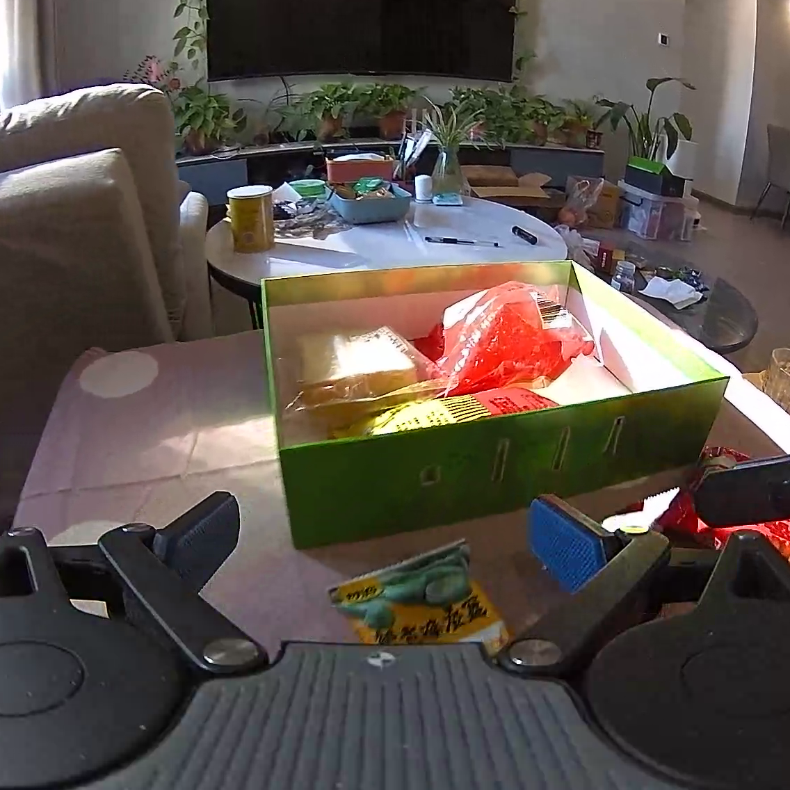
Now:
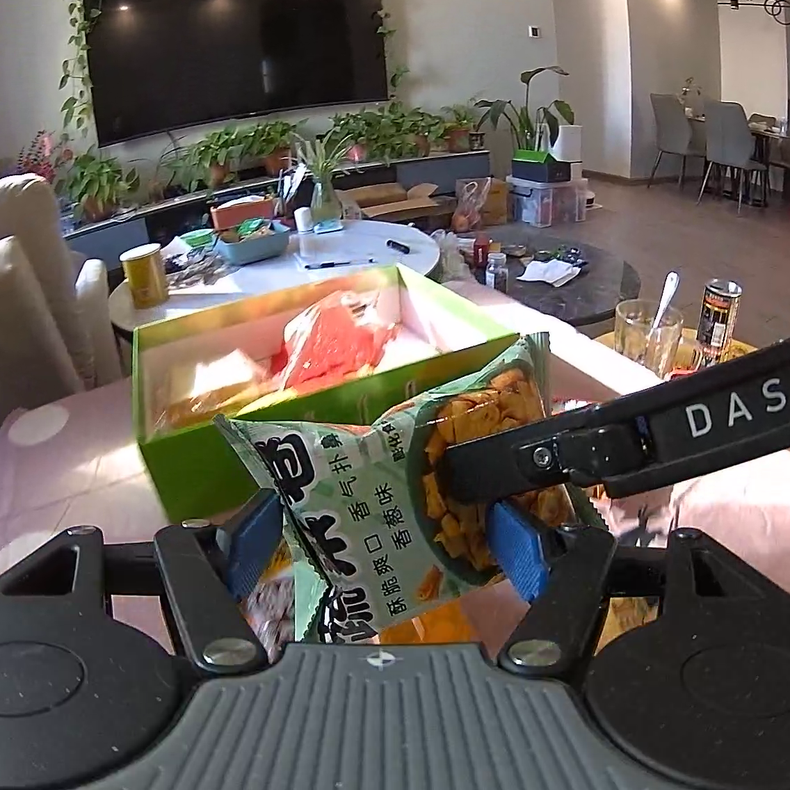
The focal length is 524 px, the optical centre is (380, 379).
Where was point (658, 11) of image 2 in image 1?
[785, 41]
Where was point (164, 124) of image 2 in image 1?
[278, 68]
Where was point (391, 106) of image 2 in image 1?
[512, 88]
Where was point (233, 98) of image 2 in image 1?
[350, 53]
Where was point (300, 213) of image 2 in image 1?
[420, 180]
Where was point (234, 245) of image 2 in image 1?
[350, 201]
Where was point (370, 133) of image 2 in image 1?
[489, 112]
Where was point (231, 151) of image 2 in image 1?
[346, 106]
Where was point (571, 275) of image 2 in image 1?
[693, 300]
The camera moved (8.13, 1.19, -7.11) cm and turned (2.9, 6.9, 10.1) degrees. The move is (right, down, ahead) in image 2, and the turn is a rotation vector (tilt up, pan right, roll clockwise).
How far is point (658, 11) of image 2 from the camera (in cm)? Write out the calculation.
In image 1: (785, 41)
Lens distortion: too large to triangulate
Depth ≈ 322.6 cm
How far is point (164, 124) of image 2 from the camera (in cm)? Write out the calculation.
In image 1: (278, 68)
Lens distortion: too large to triangulate
Depth ≈ 219.5 cm
